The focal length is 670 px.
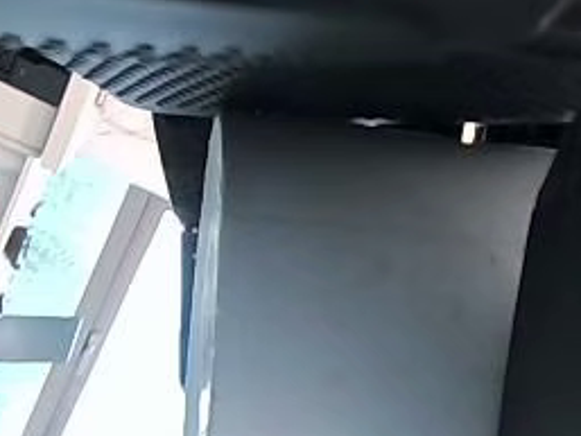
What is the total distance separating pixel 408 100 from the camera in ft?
0.252

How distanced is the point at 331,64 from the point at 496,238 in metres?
0.029

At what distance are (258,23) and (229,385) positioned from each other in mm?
38

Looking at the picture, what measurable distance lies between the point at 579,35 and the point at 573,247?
0.017 metres

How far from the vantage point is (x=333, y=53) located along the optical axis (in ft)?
0.193

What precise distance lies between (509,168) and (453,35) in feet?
0.114

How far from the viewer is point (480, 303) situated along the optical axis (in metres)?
0.074

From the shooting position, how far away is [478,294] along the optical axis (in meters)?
0.074

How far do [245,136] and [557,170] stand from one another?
38 mm

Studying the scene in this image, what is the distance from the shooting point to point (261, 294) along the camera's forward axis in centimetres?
7.5

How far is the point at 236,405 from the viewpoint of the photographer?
73 mm

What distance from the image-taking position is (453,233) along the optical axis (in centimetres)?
7.7

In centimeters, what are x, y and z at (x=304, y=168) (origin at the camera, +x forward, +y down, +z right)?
(8.1, -0.6, 0.2)

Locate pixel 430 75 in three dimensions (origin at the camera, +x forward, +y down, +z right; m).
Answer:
(0.066, -0.013, 0.014)

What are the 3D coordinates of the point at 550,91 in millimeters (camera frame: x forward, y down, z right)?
(67, -12, 26)

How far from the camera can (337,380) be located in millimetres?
73

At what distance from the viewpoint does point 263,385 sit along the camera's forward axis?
0.073 m
